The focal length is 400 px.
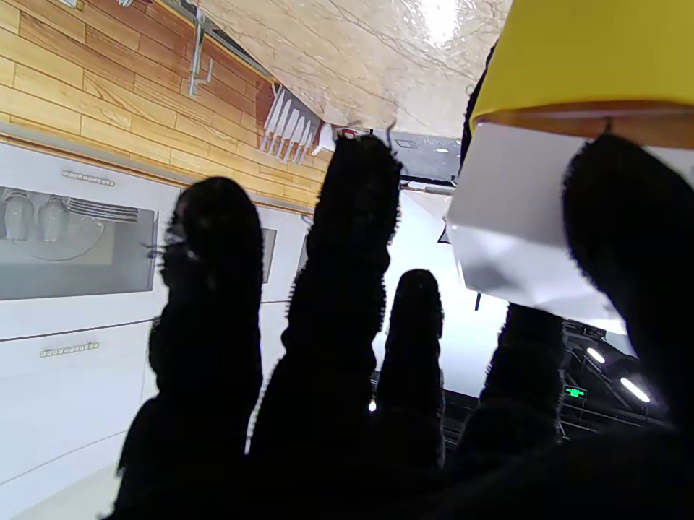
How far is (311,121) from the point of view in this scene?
2.960ft

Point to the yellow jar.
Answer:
(611, 54)

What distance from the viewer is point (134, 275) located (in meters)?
0.577

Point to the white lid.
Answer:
[512,216]

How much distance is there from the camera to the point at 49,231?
1.523 feet

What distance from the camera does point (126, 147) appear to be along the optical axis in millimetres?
545

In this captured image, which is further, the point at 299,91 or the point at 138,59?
the point at 299,91

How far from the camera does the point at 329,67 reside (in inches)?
23.79

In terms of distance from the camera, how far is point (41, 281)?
0.464 m

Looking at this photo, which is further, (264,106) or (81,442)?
(264,106)

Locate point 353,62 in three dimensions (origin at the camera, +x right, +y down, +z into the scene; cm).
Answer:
(1.0, -28.7, 57.1)

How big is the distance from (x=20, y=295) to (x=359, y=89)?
0.553 m

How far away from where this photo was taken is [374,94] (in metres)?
0.677

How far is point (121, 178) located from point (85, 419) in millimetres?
327

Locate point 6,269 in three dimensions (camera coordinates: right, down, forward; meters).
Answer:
(-0.364, 0.010, 0.432)

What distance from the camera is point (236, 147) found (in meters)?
0.745

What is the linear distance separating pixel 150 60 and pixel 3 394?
1.508ft

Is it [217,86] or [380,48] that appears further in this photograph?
[217,86]

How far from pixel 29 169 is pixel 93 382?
0.283m
